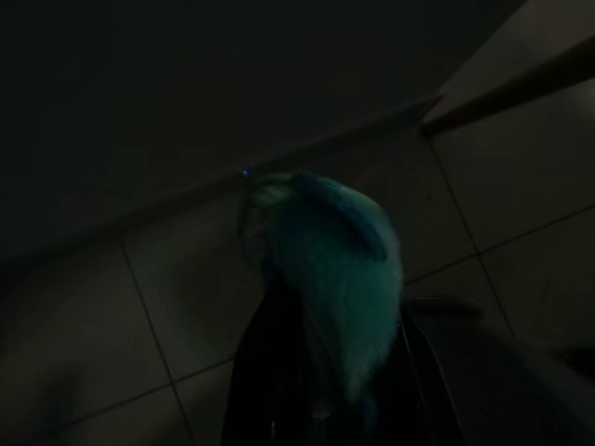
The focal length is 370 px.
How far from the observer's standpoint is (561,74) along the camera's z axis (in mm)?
396

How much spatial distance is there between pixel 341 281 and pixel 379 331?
0.039 feet

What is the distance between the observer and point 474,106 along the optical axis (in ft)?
1.791

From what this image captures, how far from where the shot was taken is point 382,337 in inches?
2.70

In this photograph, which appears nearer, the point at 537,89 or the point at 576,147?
the point at 537,89

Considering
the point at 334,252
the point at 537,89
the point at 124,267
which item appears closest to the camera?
the point at 334,252

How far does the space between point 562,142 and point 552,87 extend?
403 millimetres

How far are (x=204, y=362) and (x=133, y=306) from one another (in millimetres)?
153

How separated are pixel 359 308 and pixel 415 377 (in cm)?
1.6

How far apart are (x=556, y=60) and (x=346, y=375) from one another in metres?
0.477

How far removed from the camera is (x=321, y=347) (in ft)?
0.228

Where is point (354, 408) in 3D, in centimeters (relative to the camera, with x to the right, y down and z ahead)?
(1.0, 3.3, 6.6)

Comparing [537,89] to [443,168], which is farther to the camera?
[443,168]

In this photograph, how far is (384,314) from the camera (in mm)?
70

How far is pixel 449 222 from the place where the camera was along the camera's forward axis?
2.133 feet

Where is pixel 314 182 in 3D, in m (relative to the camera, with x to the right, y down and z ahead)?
(0.003, -0.008, 0.075)

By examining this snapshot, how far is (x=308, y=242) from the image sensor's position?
0.230 feet

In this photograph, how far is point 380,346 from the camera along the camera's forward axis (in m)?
0.068

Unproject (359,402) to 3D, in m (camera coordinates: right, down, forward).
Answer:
(0.011, 0.032, 0.067)

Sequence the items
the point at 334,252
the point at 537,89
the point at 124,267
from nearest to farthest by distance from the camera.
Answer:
1. the point at 334,252
2. the point at 537,89
3. the point at 124,267

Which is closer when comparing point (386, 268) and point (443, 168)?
point (386, 268)

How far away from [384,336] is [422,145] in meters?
0.638

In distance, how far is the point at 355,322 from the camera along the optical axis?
0.068 m
